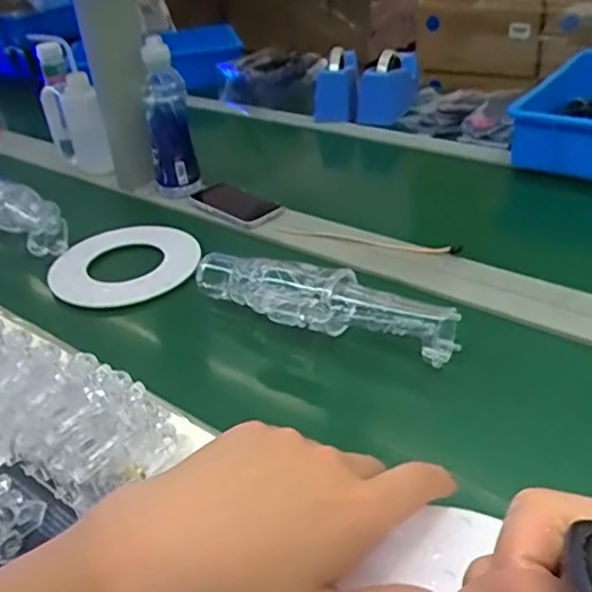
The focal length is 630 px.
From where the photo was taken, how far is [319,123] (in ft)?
4.112

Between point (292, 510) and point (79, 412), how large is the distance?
27.4cm

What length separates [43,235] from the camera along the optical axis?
0.874 metres

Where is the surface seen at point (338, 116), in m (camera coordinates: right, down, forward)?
(0.086, -0.362, 1.265)

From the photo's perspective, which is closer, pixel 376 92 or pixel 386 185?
pixel 376 92

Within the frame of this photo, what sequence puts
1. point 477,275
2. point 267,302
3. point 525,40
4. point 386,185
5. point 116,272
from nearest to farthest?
1. point 267,302
2. point 477,275
3. point 116,272
4. point 386,185
5. point 525,40

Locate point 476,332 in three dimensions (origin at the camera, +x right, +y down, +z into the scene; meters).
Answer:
(0.186, 0.038, 0.644)

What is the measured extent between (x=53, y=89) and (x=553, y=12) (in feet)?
4.939

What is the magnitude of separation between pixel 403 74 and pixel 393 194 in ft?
0.978

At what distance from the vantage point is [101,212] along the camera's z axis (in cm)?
109.3

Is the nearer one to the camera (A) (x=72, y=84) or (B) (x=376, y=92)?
(A) (x=72, y=84)

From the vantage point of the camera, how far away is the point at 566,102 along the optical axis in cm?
114.7

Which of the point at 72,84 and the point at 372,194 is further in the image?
the point at 372,194

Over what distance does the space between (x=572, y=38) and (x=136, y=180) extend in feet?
4.473

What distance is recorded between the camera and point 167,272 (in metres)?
0.785

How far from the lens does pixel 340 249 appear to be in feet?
2.653

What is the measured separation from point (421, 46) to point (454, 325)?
5.768ft

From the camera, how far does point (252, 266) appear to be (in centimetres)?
68.9

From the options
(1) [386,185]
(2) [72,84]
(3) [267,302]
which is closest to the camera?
(3) [267,302]

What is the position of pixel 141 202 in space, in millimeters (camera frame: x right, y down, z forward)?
(-255, -154, 1035)

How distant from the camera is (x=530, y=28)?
1.903 m

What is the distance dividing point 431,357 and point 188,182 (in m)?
0.542

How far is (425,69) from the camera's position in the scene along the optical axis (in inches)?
85.43
